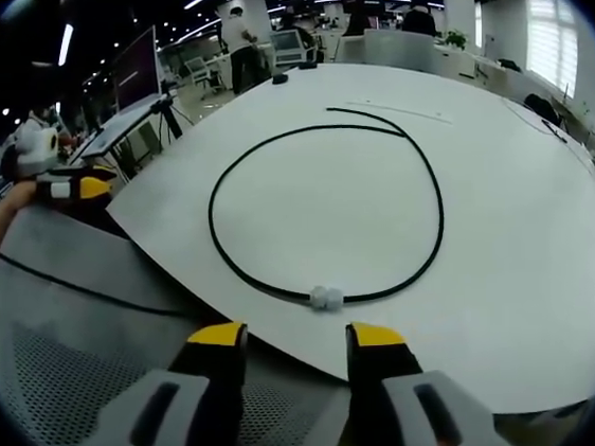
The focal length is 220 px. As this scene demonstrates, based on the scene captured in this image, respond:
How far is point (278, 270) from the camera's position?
0.834 ft

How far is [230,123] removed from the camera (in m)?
0.577

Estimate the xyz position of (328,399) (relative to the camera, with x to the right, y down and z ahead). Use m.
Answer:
(0.027, 0.153, 0.148)

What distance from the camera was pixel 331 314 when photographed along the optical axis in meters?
0.211

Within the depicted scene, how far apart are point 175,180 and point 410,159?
47.3cm

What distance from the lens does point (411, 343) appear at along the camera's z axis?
174 millimetres

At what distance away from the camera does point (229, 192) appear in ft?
1.200

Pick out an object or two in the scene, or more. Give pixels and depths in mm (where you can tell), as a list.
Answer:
- cable (277,137)
- white gland (326,298): 208 mm
- counter (523,246)

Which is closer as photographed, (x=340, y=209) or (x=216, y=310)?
(x=216, y=310)

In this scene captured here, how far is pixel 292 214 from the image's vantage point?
307 millimetres

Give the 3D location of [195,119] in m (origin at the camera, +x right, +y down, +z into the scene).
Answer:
(-1.699, -1.734, 3.162)

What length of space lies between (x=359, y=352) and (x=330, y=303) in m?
0.128

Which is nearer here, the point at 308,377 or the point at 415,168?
the point at 308,377

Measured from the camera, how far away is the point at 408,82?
65.0cm

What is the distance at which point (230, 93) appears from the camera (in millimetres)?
3771

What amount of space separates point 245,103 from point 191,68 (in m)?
4.468

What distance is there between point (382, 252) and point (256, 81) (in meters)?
4.069

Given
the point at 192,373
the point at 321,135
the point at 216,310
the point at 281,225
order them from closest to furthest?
the point at 192,373 < the point at 216,310 < the point at 281,225 < the point at 321,135
